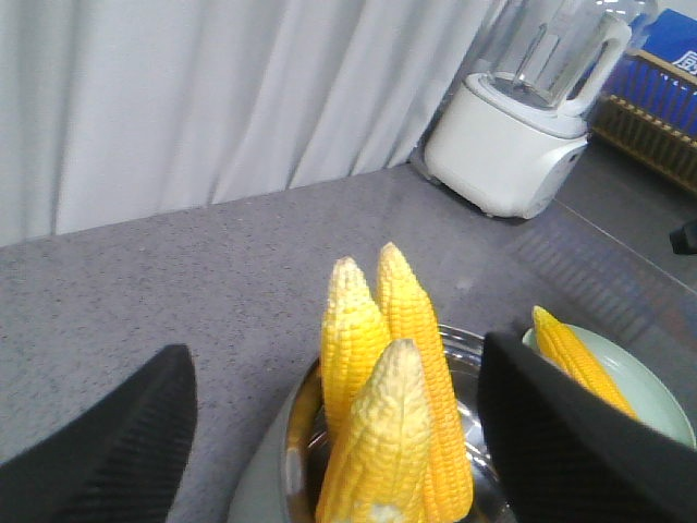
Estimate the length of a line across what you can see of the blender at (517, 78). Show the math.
Real size ≈ 19.9 cm
Edges: (479, 57), (585, 116)
Size in the image = √((585 − 479)² + (116 − 57)²) = 121 px
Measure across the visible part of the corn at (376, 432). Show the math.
Real size ≈ 4.0 cm
Edges: (340, 429), (429, 437)
Size in the image = √((429 − 340)² + (437 − 429)²) = 89 px
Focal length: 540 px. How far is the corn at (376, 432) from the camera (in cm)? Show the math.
Depth = focal length × real size ÷ size in the image = 540 × 4.0 ÷ 89 = 24.3 cm
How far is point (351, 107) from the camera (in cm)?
74.8
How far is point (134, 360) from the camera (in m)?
0.447
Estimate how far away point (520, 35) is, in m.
0.810
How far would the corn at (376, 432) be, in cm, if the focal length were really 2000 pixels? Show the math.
Depth = focal length × real size ÷ size in the image = 2000 × 4.0 ÷ 89 = 89.9 cm
